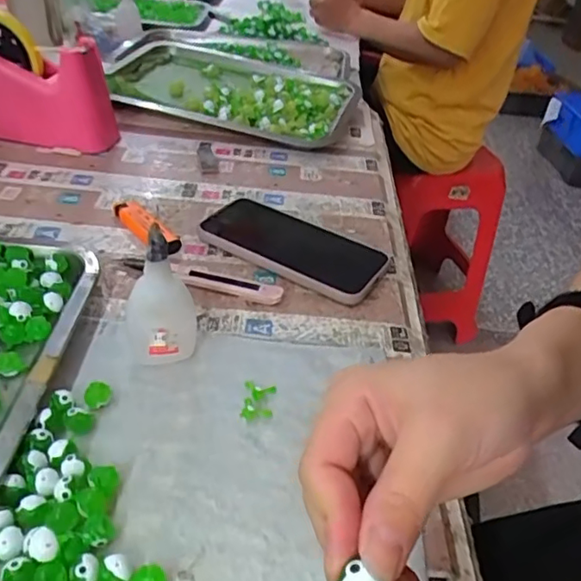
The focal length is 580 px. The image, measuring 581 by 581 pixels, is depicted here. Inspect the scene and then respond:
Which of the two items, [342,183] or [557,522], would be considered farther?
[342,183]

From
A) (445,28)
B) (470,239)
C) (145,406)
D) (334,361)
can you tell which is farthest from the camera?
(470,239)

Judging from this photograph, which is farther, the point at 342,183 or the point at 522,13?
the point at 522,13

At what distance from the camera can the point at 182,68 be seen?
79.6cm

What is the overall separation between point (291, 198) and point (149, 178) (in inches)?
5.85

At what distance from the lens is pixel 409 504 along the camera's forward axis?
0.620ft

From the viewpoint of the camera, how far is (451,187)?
53.35 inches

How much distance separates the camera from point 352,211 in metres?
0.575

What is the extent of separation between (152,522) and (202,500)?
0.029 m

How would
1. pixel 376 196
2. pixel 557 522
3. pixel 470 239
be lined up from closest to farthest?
pixel 557 522
pixel 376 196
pixel 470 239

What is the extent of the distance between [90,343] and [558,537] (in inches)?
12.20

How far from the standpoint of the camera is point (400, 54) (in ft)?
3.739

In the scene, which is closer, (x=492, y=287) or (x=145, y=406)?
(x=145, y=406)

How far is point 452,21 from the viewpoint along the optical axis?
1010mm

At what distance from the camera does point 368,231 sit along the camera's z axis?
21.62 inches

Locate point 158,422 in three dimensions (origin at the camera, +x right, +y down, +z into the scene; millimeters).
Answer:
(-82, 82, 356)

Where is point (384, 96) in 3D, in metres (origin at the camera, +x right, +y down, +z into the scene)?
(0.202, -0.416, 1.234)

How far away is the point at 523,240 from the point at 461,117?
123.9cm

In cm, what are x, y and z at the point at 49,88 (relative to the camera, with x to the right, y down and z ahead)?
(-25.6, -21.5, 61.3)

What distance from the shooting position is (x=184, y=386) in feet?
1.249

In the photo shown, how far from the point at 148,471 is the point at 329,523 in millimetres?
171

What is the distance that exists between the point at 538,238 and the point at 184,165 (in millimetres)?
2042

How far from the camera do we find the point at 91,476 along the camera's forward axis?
309 mm
